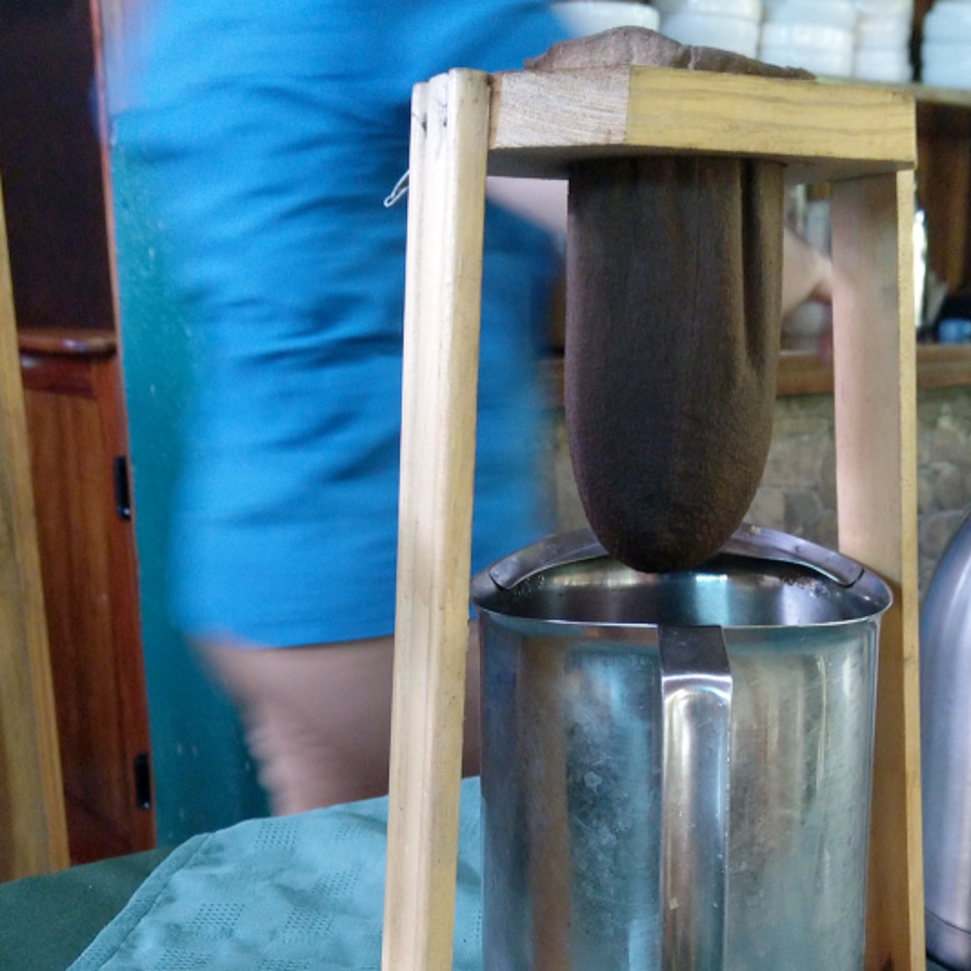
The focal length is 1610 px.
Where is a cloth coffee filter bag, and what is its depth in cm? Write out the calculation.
Position in the image: (670, 328)
Endpoints: (664, 39), (670, 568)
Size in the image = sqrt((670 - 664)^2 + (568 - 39)^2) = 529 px
Physical size: about 19.3 cm
Depth = focal length * physical size / size in the image = 1610 * 19.3 / 529 = 58.7 cm
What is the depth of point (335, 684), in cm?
86.0
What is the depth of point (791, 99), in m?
0.59
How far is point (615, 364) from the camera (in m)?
0.59
